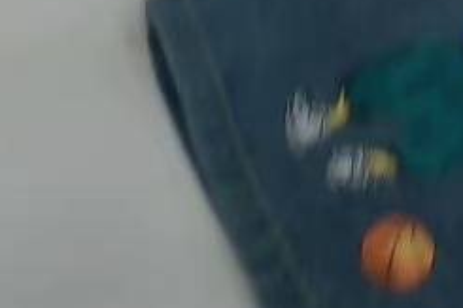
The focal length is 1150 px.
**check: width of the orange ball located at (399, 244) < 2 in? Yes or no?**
Yes

